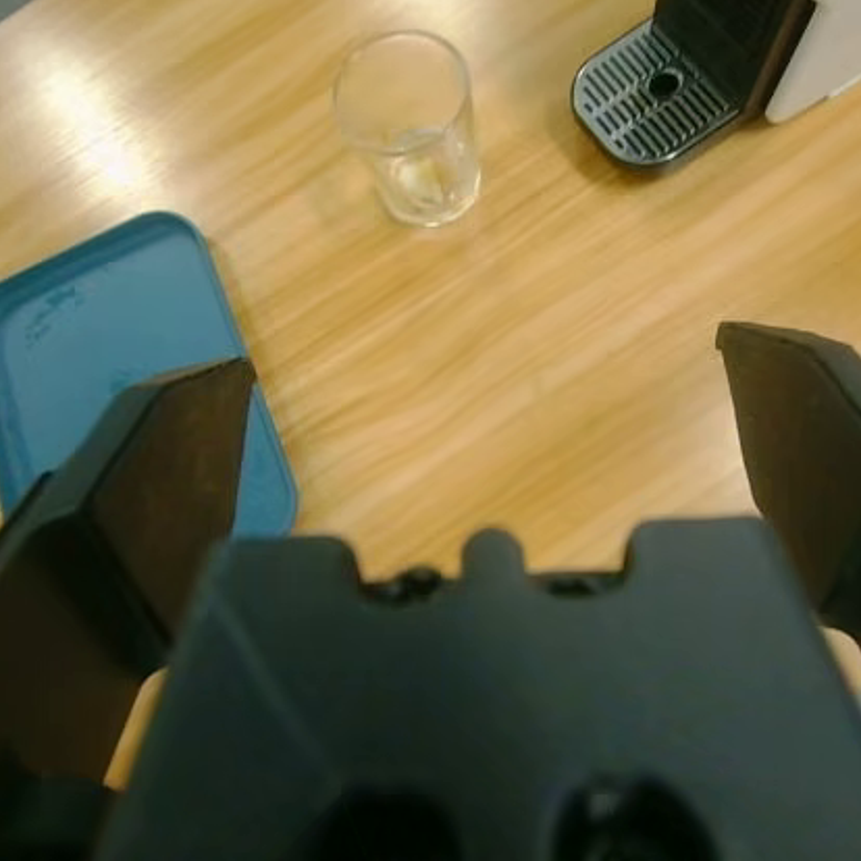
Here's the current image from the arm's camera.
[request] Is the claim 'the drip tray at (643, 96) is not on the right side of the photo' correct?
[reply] no
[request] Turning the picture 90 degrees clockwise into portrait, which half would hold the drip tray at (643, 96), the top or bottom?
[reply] bottom
